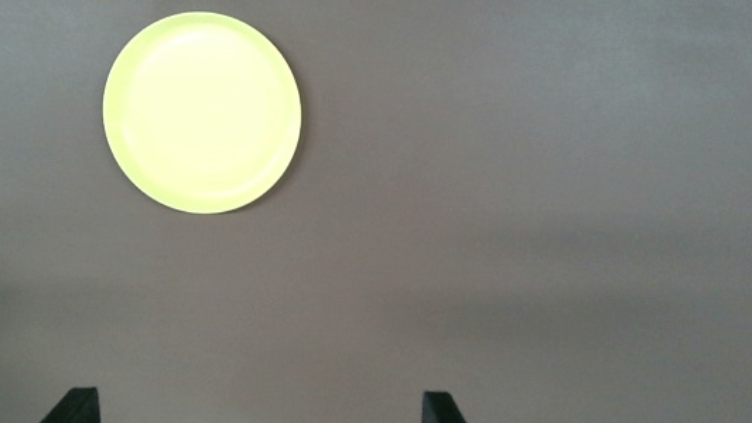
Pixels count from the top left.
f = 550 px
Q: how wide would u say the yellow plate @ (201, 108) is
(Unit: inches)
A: 7.3 in.
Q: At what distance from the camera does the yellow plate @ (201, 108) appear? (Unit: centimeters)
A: 51.8 cm.
